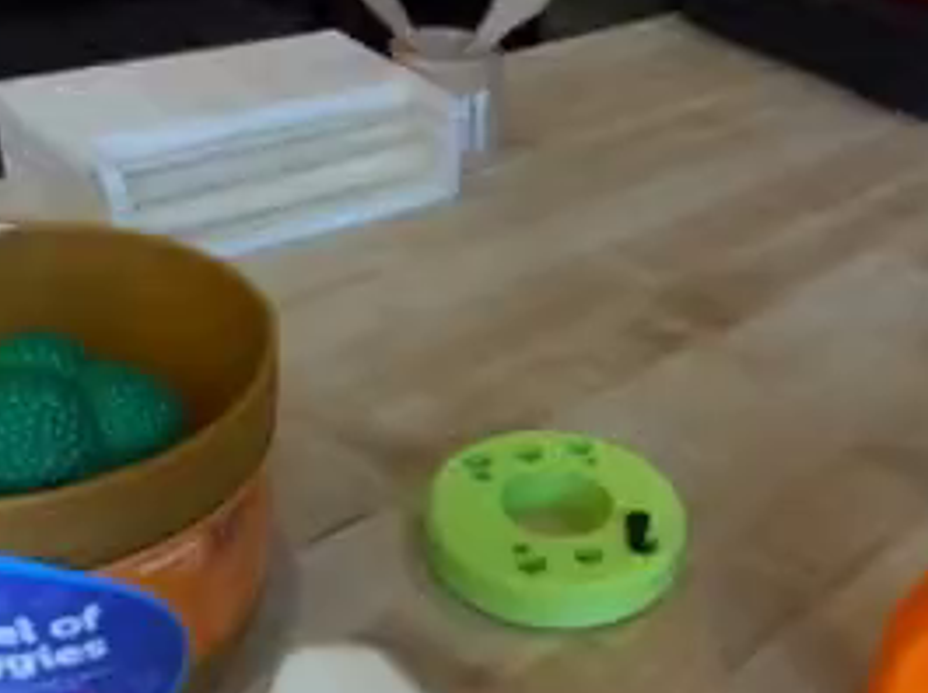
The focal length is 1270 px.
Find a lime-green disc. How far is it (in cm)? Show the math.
Location: (558, 516)
Edge pixels: (428, 530), (684, 530)
Apparent size = 684 - 428 = 256 px
Actual size ≈ 8.5 cm
Depth = focal length * actual size / apparent size = 1270 * 8.5 / 256 = 42.2 cm
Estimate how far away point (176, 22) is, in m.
2.990
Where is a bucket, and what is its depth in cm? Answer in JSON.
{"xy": [29, 617], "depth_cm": 30.4}
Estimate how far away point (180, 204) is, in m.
0.577
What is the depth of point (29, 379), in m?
0.307
